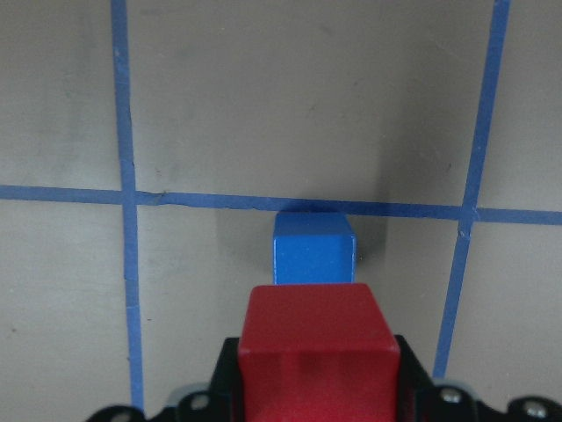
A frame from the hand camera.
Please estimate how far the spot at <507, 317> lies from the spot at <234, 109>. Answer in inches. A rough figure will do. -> About 10 inches.
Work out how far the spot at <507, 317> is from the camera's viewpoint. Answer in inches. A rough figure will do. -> Depth: 12 inches.
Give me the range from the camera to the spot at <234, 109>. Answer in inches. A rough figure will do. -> That's 10 inches.
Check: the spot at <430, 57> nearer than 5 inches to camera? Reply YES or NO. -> NO
